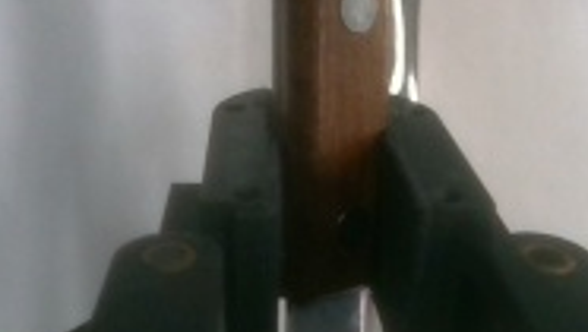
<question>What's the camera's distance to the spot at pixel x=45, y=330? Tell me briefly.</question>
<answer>114 millimetres from the camera.</answer>
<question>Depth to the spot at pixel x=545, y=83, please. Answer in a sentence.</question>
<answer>The camera is 201 millimetres from the spot at pixel x=545, y=83.</answer>
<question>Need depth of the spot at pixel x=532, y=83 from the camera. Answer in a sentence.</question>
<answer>I'd say 198 millimetres.</answer>
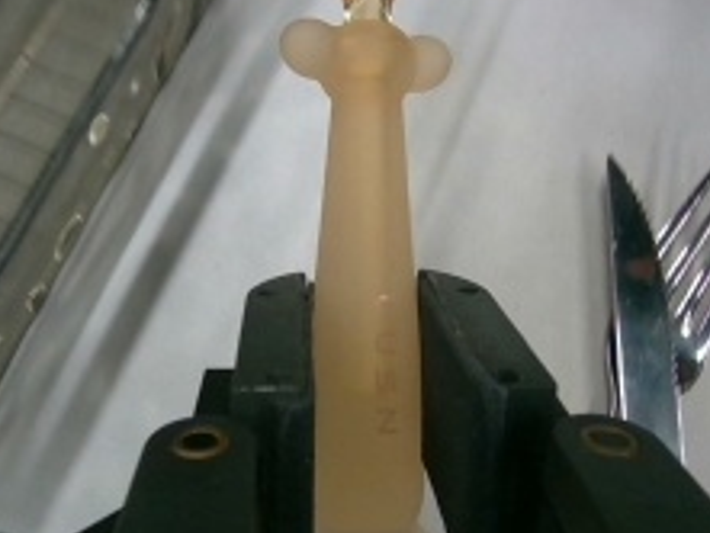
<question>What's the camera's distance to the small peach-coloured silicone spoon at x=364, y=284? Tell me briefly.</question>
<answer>87 millimetres from the camera.</answer>
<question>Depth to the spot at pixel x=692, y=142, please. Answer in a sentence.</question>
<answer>The camera is 188 millimetres from the spot at pixel x=692, y=142.</answer>
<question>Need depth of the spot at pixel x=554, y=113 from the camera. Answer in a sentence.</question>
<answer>I'd say 187 millimetres.</answer>
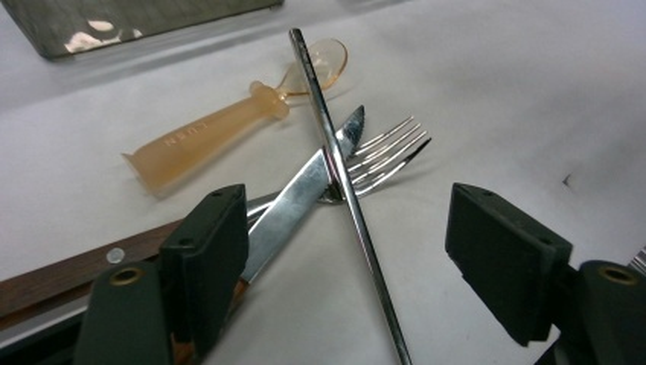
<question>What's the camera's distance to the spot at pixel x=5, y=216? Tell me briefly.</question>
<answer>133 millimetres from the camera.</answer>
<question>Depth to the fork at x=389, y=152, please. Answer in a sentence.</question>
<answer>The camera is 176 millimetres from the fork at x=389, y=152.</answer>
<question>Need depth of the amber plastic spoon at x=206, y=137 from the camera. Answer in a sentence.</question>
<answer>I'd say 149 millimetres.</answer>
